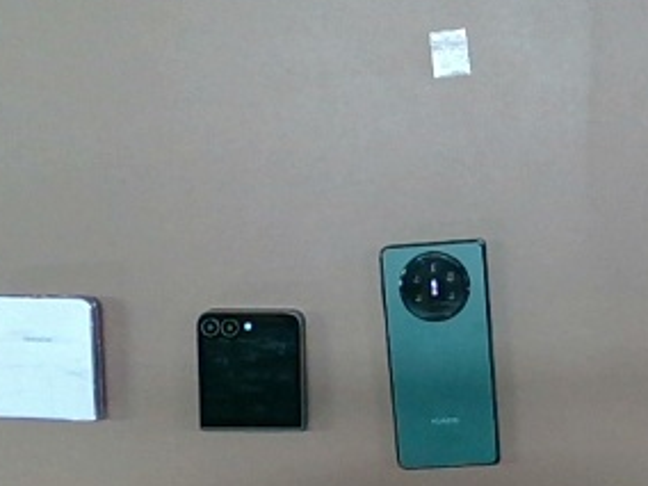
the depth at the small white tag at (448, 53)? A rough figure will do. Use a full sentence. In this image, the depth of the small white tag at (448, 53) is roughly 59 centimeters.
Estimate how far from the lens the spot at pixel (74, 149) is. A rough figure will do. Use a full sentence. Along the camera's viewing axis, the spot at pixel (74, 149) is 63 centimeters out.
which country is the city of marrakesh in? morocco
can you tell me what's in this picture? a green phone, a black folded phone and a whitish device cut off at the left lie on a plain brownish surface, with a small silvery-white square above them.
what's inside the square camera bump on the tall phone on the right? the camera bump is round, not square
The spot at pixel (420, 254) from the spot at pixel (245, 26), distance? A rough figure will do. Use a full sentence. The vector from the spot at pixel (420, 254) to the spot at pixel (245, 26) has a length of 19 centimeters.
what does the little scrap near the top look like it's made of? shiny foil or glossy paper
What's the camera depth reading for the spot at pixel (420, 254)? A rough figure will do. Use a full sentence. Measured from the camera, the spot at pixel (420, 254) is 60 centimeters away.
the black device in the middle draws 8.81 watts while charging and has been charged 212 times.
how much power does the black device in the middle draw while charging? 8.81 watts
